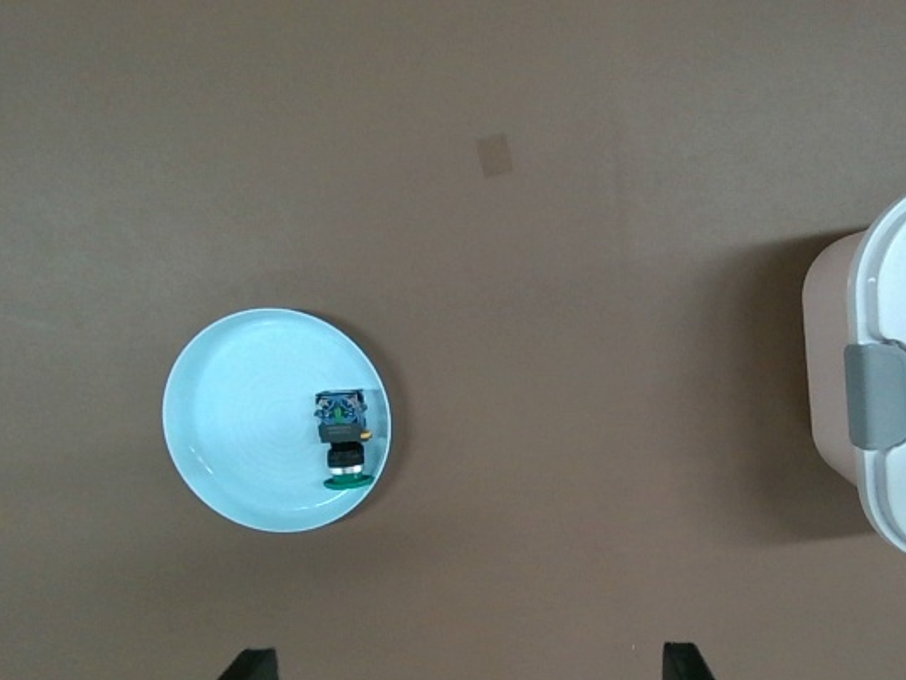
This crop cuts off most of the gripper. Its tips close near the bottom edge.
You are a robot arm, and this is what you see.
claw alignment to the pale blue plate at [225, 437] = left 23.3 cm, then up 0.6 cm
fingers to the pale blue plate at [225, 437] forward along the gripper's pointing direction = 37.8 cm
